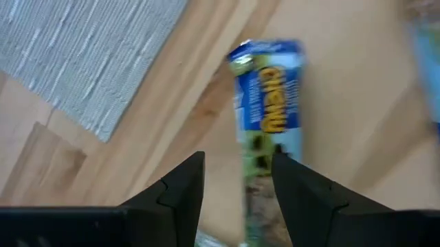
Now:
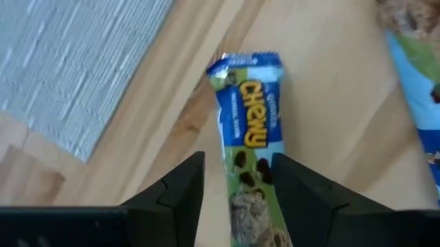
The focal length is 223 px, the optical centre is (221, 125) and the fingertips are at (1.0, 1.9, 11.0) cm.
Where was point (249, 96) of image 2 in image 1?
[268, 82]
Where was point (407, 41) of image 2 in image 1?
[429, 32]
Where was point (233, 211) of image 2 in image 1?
[246, 193]
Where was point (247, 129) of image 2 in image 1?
[264, 114]
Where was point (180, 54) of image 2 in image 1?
[201, 40]
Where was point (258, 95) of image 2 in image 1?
[278, 82]
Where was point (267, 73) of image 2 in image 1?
[288, 61]
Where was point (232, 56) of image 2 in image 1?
[254, 43]
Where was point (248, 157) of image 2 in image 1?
[265, 141]
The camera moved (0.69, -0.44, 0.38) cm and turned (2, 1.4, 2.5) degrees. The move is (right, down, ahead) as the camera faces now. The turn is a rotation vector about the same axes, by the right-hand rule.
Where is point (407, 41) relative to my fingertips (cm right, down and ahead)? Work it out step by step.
In image 1: (429, 32)
Lens distortion: small
Corrected for the turn = (429, 32) rotated by (-2, -1.4, -2.5) degrees = (412, 34)
Parallax in y = 34 - 41 = -7 px, too small to triangulate
Depth by eye ~ 10.7 cm
Right of the camera = (x - centre x) * depth / focal length = (407 - 221) * 10.7 / 223 = 8.9 cm
Down from the camera = (y - centre y) * depth / focal length = (41 - 125) * 10.7 / 223 = -4.0 cm
From the fingertips = (right, down, depth) - fingertips = (8.9, -4.0, 10.7) - (1.0, 1.9, 11.0) = (7.9, -5.9, -0.3) cm
Would the fingertips close on that exact spot? no
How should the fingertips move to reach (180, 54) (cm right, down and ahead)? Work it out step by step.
In image 1: (201, 40)
Lens distortion: small
Corrected for the turn = (201, 40) rotated by (-2, -1.4, -2.5) degrees = (192, 50)
Parallax in x = 192 - 180 = 12 px
Pixels from centre = 192 - 221 = -29 px
Depth = (focal length * move right - pixels from centre * move ahead) / parallax = (223 * 0.69 - (-29) * 0.38) / 12 = (153.87 - (-11.02)) / 12 = 164.89 / 12 = 13.7 cm
Right of the camera = (x - centre x) * depth / focal length = (180 - 221) * 13.7 / 223 = -2.5 cm
Down from the camera = (y - centre y) * depth / focal length = (54 - 125) * 13.7 / 223 = -4.4 cm
From the fingertips = (right, down, depth) - fingertips = (-2.5, -4.4, 13.7) - (1.0, 1.9, 11.0) = (-3.5, -6.3, 2.7) cm
Would the fingertips close on that exact spot? no
